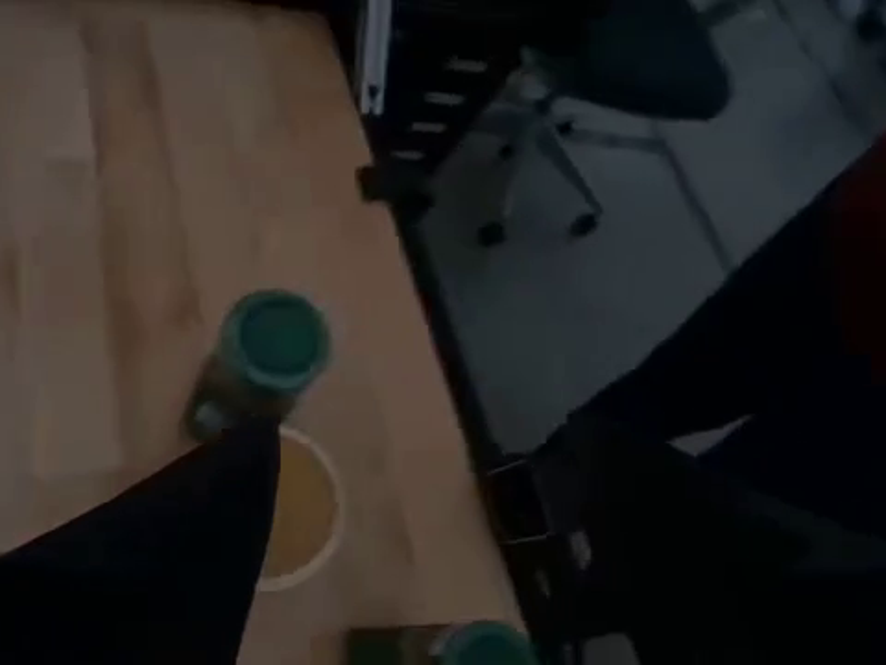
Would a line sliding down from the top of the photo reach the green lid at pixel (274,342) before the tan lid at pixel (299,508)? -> yes
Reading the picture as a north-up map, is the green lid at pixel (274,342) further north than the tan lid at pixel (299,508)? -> yes
